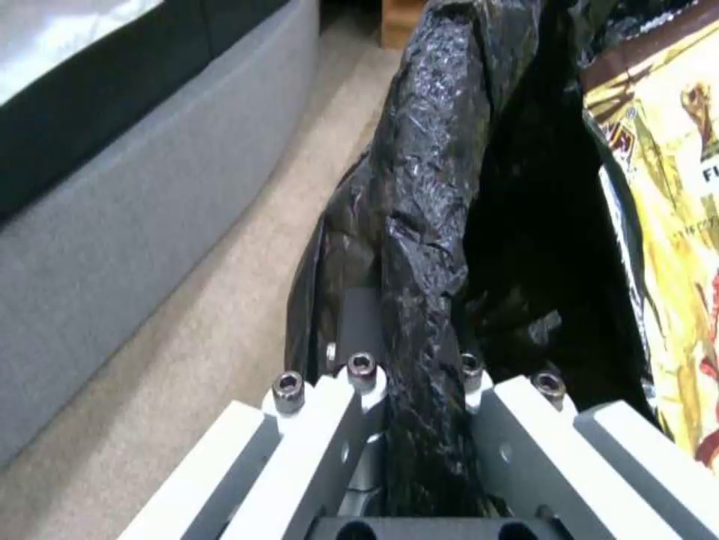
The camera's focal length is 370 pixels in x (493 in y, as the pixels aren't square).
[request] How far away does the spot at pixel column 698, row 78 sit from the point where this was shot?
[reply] About 10.4 cm.
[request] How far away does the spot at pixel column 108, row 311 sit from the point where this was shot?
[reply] About 43.7 cm.
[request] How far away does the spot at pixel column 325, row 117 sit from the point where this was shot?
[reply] About 85.3 cm.
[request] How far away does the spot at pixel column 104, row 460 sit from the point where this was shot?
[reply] About 38.9 cm.
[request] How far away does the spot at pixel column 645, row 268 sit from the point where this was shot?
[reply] About 9.9 cm.
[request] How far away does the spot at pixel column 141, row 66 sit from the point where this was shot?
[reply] About 41.3 cm.
